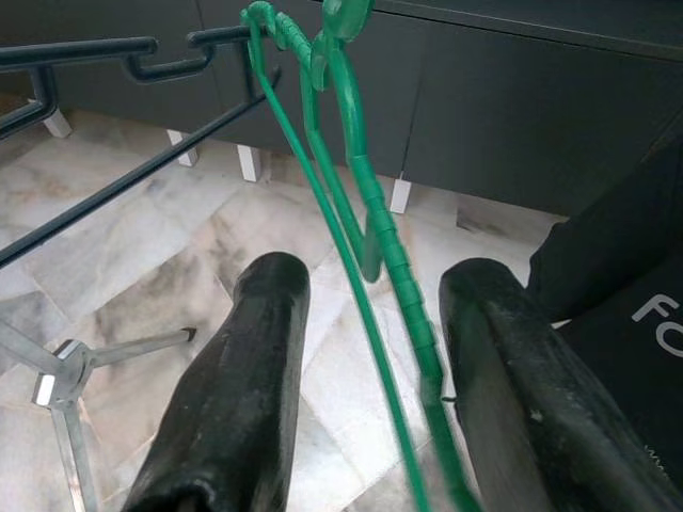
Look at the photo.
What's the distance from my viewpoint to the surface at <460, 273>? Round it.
About 9 cm from the camera.
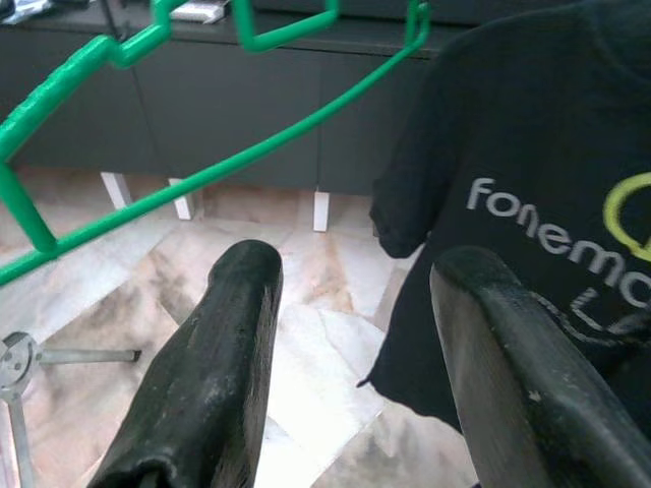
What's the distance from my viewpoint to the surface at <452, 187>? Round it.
About 43 cm from the camera.
